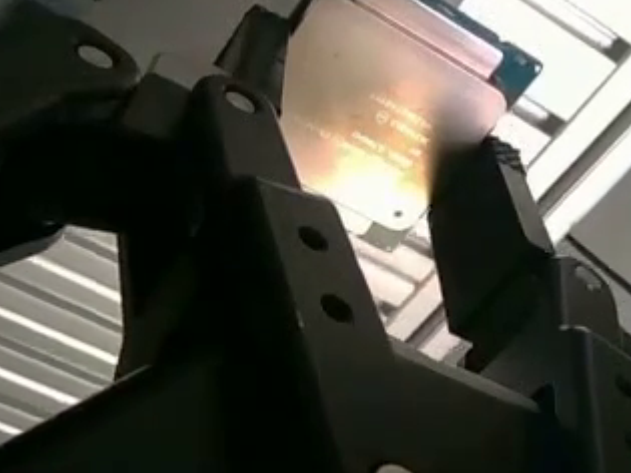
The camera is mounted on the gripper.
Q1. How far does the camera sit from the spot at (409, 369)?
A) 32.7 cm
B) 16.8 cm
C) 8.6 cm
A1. C

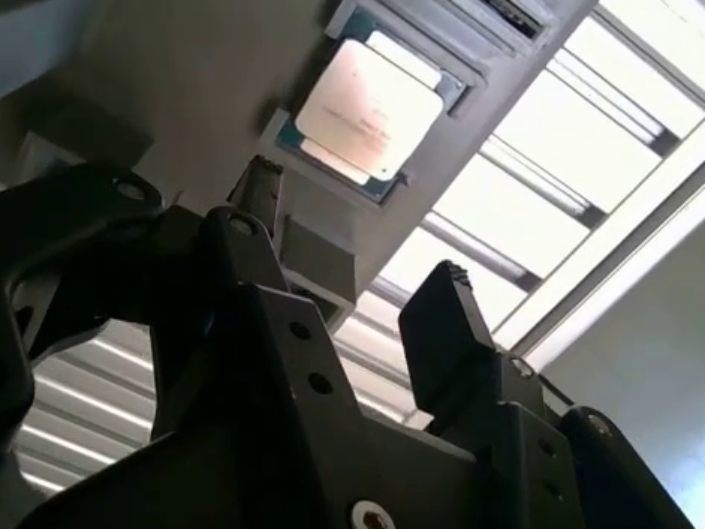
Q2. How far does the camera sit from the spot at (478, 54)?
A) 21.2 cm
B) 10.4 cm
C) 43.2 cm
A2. A

